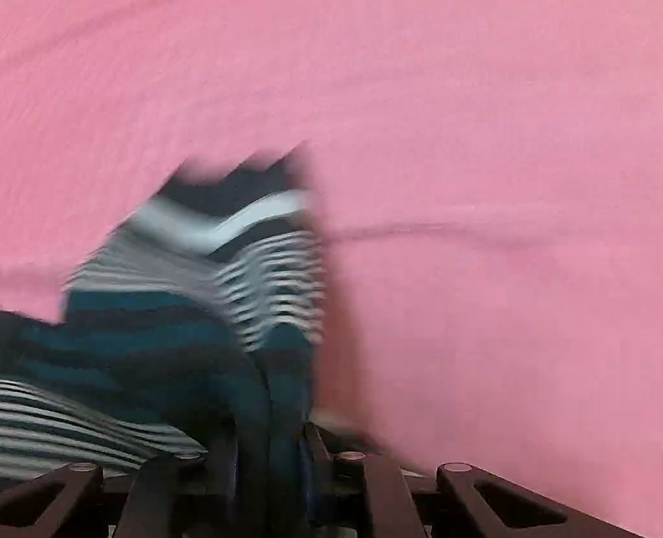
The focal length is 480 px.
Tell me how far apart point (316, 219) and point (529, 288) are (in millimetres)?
122

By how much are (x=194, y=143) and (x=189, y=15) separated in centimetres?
18.3

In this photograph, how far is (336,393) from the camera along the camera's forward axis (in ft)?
0.723

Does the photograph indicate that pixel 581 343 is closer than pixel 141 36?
Yes

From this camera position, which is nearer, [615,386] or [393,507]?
[393,507]

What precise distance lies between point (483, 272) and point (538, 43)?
22.8 cm

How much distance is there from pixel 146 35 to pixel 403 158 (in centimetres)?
27.5

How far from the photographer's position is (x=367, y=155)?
0.288m

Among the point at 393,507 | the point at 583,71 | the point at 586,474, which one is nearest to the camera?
the point at 393,507

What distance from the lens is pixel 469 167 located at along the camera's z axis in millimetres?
280

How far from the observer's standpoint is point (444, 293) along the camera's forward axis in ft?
0.800

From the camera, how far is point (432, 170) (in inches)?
11.04

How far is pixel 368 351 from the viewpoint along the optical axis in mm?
231

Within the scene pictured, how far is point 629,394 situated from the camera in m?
0.211

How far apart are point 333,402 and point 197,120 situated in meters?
0.214

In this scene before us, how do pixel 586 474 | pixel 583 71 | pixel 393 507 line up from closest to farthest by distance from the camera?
1. pixel 393 507
2. pixel 586 474
3. pixel 583 71

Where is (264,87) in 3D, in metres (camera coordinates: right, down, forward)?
(-0.045, -0.131, 0.325)

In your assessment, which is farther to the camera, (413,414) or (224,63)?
(224,63)

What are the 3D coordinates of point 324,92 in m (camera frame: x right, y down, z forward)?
(-0.003, -0.123, 0.318)

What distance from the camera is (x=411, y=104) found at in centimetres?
30.8

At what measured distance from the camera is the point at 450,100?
308 mm

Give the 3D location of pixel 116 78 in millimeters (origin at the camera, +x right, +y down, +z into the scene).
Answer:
(-175, -166, 352)

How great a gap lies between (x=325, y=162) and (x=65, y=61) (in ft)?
0.989
